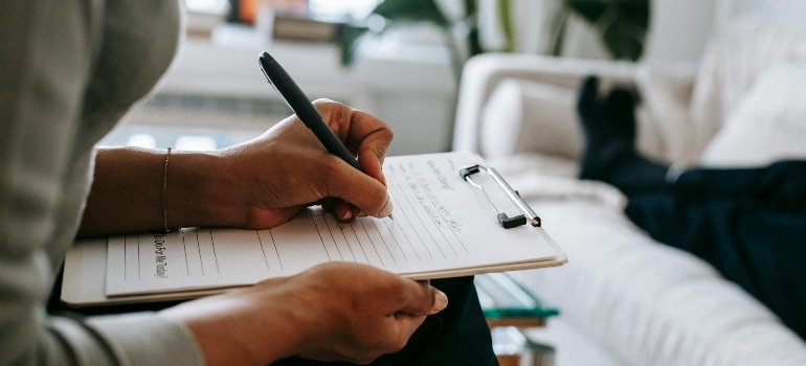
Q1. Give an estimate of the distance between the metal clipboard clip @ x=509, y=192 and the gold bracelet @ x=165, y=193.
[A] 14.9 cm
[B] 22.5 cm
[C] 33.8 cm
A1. [B]

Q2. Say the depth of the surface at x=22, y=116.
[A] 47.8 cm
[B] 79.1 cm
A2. [A]

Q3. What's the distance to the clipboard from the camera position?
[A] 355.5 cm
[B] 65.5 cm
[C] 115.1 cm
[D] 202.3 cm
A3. [B]

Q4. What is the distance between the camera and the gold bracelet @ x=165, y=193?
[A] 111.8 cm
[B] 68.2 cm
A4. [B]

